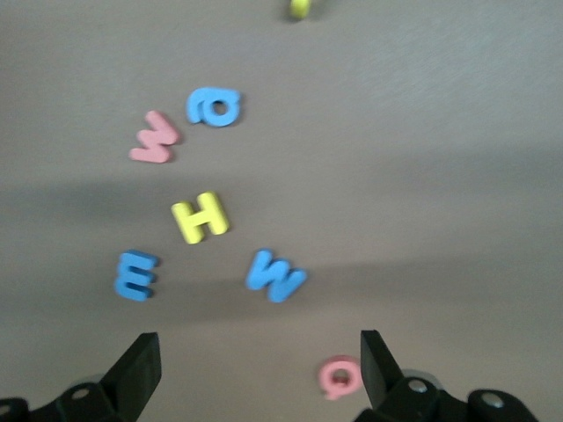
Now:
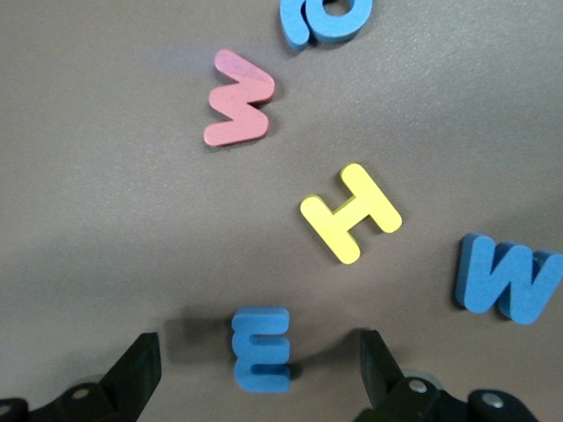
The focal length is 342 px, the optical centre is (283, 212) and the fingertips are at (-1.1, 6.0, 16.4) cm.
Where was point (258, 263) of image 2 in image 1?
[143, 229]
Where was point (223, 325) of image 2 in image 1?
[115, 256]
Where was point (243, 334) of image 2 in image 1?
[124, 264]
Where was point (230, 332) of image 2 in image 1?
[117, 261]
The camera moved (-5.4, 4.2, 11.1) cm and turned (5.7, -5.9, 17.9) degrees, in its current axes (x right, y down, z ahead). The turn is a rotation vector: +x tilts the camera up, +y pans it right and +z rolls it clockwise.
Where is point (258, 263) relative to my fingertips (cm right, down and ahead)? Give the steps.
Same point in image 1: (143, 229)
Lens distortion: small
Without the rotation = (143, 229) rotated by (-5.7, 5.9, -17.9) degrees = (197, 298)
Disparity in x = 197 − 258 = -61 px
Pixels from centre = 197 − 283 = -86 px
Depth = (focal length × move right − pixels from centre × move ahead) / disparity = (342 × (-5.4) − (-86) × 11.1) / (-61) = (-1846.8 − (-954.6)) / (-61) = -892.2 / (-61) = 14.6 cm
Right of the camera = (x − centre x) × depth / focal length = (258 − 283) × 14.6 / 342 = -1.1 cm
Down from the camera = (y − centre y) × depth / focal length = (263 − 212) × 14.6 / 342 = 2.2 cm
Offset = (right, down, depth) − fingertips = (-1.1, 2.2, 14.6) − (-1.1, 6.0, 16.4) = (0.0, -3.8, -1.8) cm
Would closing now pinch that exact spot? no
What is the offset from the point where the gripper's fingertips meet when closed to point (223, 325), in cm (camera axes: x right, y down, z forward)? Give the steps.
Same point in image 1: (115, 256)
Lens distortion: small
Without the rotation = (115, 256) rotated by (-5.7, 5.9, -17.9) degrees = (179, 332)
Disparity in x = 179 − 223 = -44 px
Pixels from centre = 179 − 283 = -104 px
Depth = (focal length × move right − pixels from centre × move ahead) / disparity = (342 × (-5.4) − (-104) × 11.1) / (-44) = (-1846.8 − (-1154.4)) / (-44) = -692.4 / (-44) = 15.7 cm
Right of the camera = (x − centre x) × depth / focal length = (223 − 283) × 15.7 / 342 = -2.8 cm
Down from the camera = (y − centre y) × depth / focal length = (325 − 212) × 15.7 / 342 = 5.2 cm
Offset = (right, down, depth) − fingertips = (-2.8, 5.2, 15.7) − (-1.1, 6.0, 16.4) = (-1.7, -0.8, -0.7) cm
Would closing now pinch that exact spot? yes
